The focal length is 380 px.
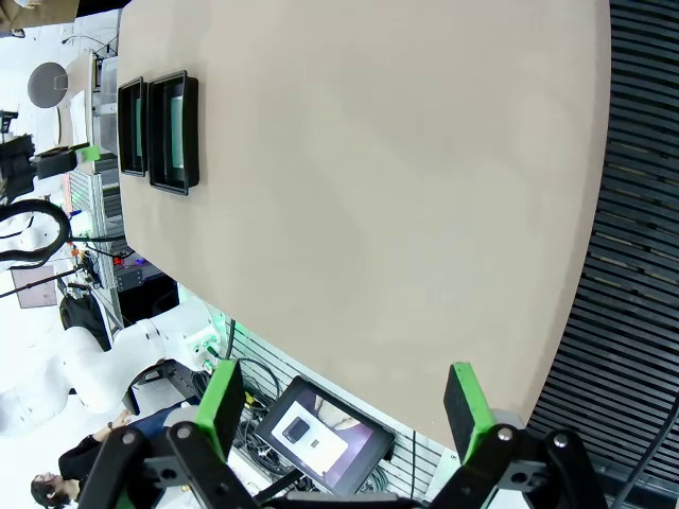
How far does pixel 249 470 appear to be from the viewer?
1001mm

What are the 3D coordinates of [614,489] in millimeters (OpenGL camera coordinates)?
(232, -188, -216)

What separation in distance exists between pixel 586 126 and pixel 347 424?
60.8 cm

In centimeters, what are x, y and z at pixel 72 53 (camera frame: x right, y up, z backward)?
(-223.3, 178.1, -226.3)

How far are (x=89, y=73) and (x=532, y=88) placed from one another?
171.2 cm

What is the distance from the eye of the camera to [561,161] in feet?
0.771

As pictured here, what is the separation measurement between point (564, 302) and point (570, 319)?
0.023m

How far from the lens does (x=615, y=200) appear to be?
0.200 m

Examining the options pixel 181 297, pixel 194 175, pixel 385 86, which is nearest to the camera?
pixel 385 86

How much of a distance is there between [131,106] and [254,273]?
0.482m

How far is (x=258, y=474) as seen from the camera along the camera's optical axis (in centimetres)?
97.8

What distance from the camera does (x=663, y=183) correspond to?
0.571 ft

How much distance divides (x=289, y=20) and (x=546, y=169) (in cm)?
30.7

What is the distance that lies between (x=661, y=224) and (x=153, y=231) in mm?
803

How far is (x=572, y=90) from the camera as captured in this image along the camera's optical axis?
21.3cm

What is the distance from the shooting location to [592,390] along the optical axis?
0.778ft

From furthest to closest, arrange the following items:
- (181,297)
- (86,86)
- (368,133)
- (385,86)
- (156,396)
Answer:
1. (156,396)
2. (86,86)
3. (181,297)
4. (368,133)
5. (385,86)

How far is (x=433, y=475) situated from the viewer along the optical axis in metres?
0.571

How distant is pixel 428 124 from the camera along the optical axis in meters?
0.296

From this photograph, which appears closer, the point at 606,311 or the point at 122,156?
the point at 606,311

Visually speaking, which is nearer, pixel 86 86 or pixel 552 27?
pixel 552 27

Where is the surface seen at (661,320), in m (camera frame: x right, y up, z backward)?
(0.223, -0.038, -0.192)

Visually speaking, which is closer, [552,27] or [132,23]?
[552,27]
